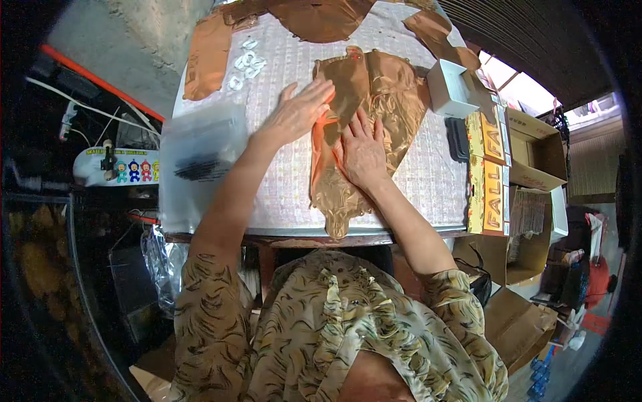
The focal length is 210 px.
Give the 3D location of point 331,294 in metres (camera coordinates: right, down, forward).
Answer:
(0.021, 0.129, 0.264)

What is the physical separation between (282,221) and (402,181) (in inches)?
9.94

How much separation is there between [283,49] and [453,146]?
475 millimetres

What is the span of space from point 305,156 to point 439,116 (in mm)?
335

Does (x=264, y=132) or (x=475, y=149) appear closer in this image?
(x=264, y=132)

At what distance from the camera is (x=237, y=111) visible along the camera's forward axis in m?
0.40

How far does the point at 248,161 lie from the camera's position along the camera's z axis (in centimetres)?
33.1

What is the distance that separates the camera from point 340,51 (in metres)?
0.41

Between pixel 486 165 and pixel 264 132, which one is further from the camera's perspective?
pixel 486 165

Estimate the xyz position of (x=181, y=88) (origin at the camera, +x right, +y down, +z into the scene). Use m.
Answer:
(-0.360, -0.298, 0.401)

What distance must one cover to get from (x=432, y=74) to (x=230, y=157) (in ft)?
1.65

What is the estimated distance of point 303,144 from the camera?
0.41 meters

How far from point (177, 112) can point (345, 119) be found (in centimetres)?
41.4

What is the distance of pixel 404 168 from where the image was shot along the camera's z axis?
0.40 meters

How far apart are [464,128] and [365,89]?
0.849 feet

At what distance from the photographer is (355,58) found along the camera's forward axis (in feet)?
1.34

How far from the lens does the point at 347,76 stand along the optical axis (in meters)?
0.41

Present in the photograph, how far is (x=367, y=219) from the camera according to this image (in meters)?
0.39

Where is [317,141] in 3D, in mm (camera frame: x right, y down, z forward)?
(2, -115, 394)

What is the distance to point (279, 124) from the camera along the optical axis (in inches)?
13.96

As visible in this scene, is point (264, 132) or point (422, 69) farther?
point (422, 69)
